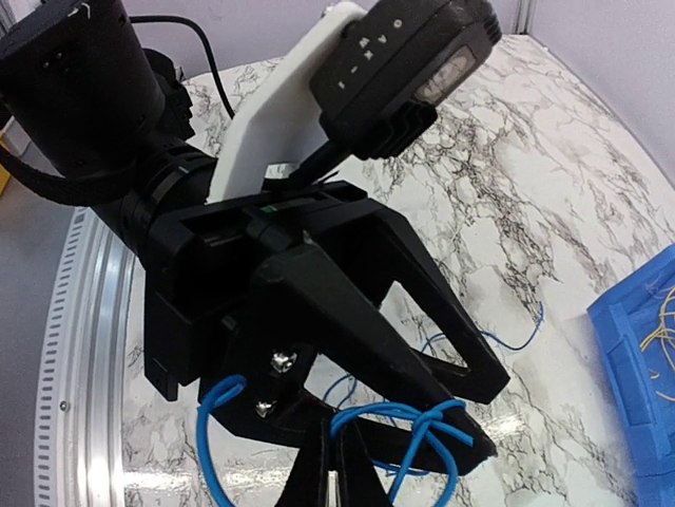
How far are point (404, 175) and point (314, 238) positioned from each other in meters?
0.31

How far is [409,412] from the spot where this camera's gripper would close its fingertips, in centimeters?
2.5

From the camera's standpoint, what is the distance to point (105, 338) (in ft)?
1.05

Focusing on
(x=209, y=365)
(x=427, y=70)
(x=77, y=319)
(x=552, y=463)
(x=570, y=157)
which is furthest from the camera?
(x=570, y=157)

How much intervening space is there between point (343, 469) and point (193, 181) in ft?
0.34

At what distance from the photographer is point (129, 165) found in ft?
0.41

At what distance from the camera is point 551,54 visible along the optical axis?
1.767 feet

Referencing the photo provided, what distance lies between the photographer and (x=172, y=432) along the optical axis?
263 mm

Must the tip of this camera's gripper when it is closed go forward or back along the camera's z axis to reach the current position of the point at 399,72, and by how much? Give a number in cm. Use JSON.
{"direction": "back", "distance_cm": 1.9}

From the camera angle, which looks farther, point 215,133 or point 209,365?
point 215,133

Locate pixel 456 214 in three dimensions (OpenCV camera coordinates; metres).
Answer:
(0.129, -0.037, 0.355)

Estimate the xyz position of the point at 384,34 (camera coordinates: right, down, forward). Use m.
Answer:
(0.013, -0.049, 0.073)

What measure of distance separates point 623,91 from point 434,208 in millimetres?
434

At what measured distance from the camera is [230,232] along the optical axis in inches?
3.67

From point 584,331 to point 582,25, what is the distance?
0.55 m

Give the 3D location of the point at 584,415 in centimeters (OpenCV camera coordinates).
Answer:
(21.4, 13.7, 23.1)

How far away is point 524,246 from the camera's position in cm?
32.6

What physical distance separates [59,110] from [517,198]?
15.64 inches

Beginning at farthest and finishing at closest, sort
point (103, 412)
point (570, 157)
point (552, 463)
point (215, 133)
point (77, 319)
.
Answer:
point (215, 133) > point (570, 157) > point (77, 319) > point (103, 412) > point (552, 463)

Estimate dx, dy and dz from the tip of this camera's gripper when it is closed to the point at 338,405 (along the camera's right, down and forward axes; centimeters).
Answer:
(0.6, 6.8, 17.3)

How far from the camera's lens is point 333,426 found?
0.09 m

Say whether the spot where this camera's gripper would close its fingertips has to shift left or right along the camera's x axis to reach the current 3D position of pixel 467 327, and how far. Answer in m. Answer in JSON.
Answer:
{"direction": "right", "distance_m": 0.047}

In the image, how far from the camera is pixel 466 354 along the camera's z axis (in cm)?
12.1

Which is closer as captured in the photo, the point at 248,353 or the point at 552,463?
the point at 248,353

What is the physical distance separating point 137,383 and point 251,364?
0.27 meters

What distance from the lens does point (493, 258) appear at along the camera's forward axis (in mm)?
323
